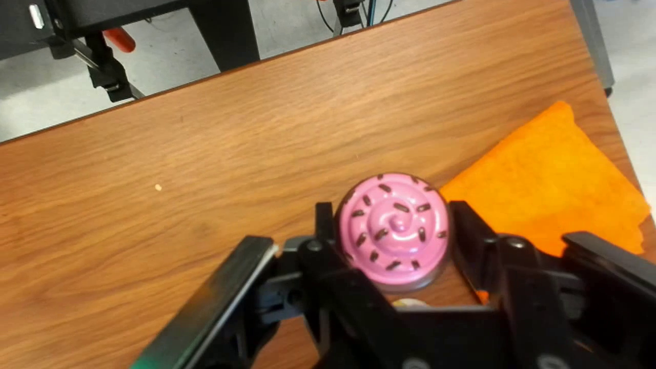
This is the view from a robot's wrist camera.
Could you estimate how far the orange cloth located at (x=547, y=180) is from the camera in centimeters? Roughly 32.2 cm from the viewpoint.
